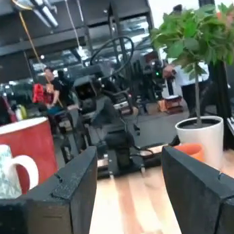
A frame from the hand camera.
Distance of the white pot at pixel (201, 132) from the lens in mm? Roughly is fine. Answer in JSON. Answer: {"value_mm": 650}
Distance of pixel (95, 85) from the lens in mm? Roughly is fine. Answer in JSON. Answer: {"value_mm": 526}
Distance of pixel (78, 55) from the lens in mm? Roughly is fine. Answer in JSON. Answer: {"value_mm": 4898}
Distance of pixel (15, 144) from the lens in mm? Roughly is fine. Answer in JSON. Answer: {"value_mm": 312}
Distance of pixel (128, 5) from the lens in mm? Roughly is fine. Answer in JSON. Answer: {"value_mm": 4644}
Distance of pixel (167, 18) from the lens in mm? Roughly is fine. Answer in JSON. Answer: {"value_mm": 622}
